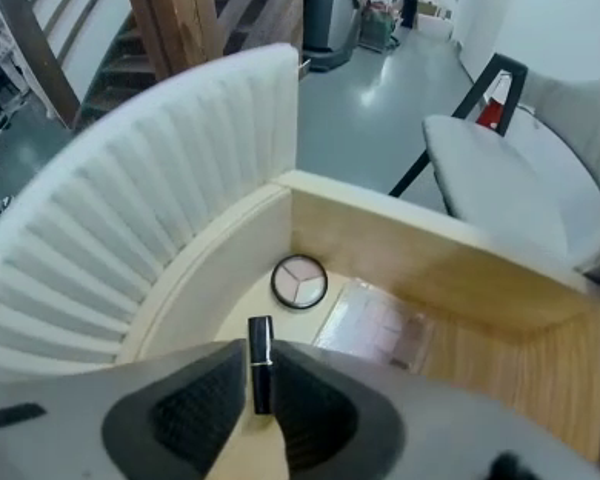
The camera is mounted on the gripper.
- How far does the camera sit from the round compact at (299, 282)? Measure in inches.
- 8.0 inches
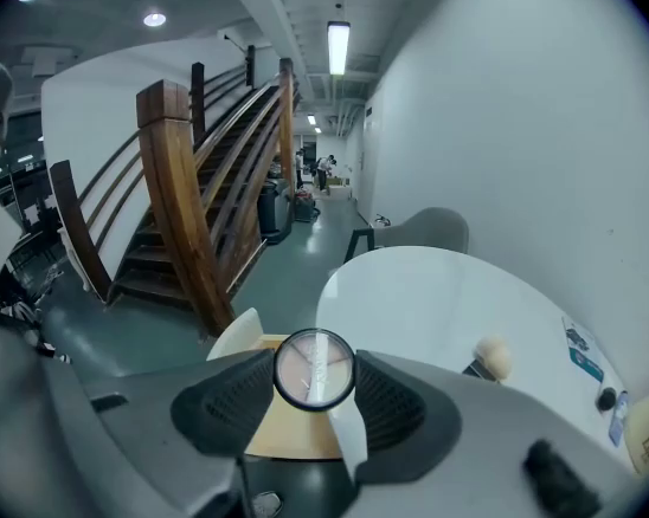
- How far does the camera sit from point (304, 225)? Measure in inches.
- 110.1 inches
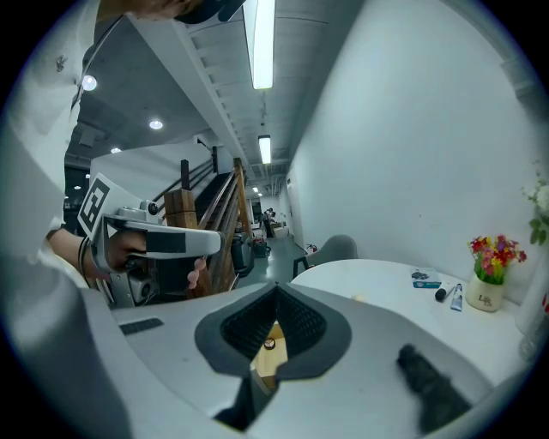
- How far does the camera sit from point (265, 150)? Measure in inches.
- 93.6 inches
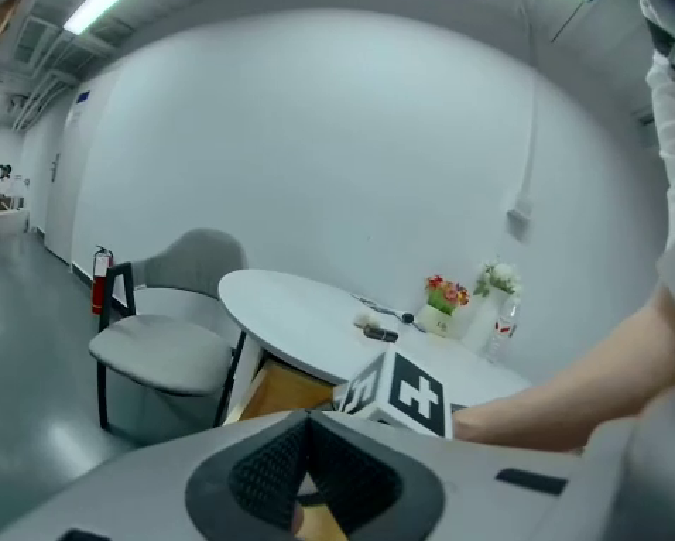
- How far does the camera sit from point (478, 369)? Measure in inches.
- 19.9 inches
